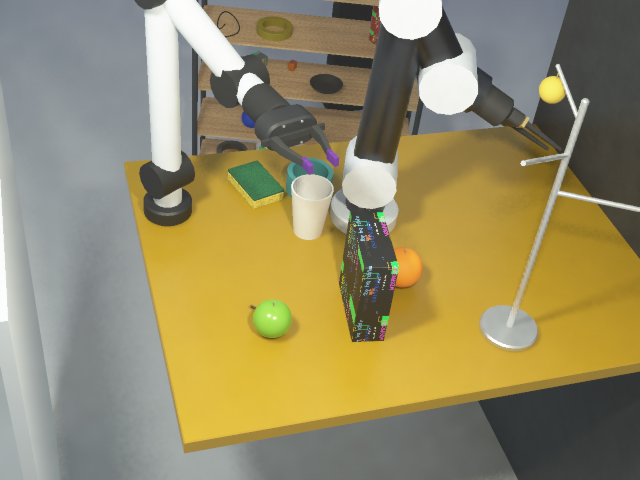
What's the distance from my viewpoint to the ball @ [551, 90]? Approximately 1.43 m.
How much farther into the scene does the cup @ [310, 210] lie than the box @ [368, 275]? Approximately 0.24 m.
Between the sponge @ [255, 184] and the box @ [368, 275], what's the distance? Approximately 0.47 m.
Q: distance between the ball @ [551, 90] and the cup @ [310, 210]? Approximately 0.54 m.
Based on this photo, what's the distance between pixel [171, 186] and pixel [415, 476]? Approximately 1.20 m.
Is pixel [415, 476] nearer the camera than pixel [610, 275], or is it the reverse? Pixel [610, 275].
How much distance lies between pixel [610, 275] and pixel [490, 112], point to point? Approximately 0.43 m.
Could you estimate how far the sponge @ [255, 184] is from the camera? Approximately 1.90 m.
